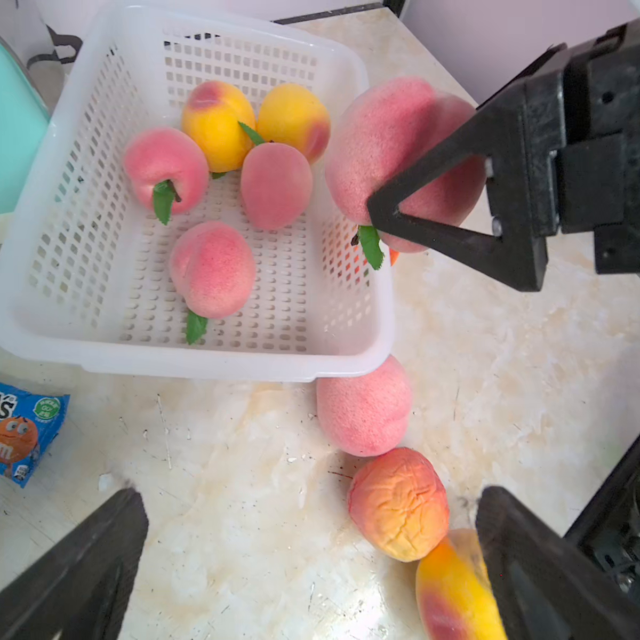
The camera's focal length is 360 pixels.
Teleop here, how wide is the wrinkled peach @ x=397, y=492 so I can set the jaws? Around 7 cm, I'd say.
